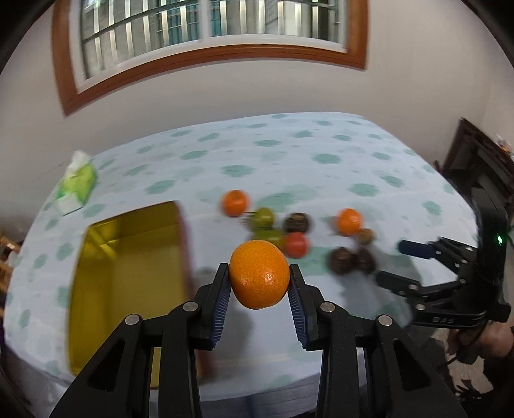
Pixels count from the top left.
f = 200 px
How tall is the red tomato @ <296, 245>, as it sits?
2.6 cm.

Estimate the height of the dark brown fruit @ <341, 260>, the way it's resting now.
2.1 cm.

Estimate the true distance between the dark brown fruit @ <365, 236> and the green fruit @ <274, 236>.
13.1 cm.

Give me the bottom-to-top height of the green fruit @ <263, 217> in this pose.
3.2 cm.

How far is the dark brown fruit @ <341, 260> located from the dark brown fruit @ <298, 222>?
7.8 cm.

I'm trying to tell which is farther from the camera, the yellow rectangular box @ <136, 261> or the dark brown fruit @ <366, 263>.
The yellow rectangular box.

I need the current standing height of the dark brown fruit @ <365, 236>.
2.1 cm.

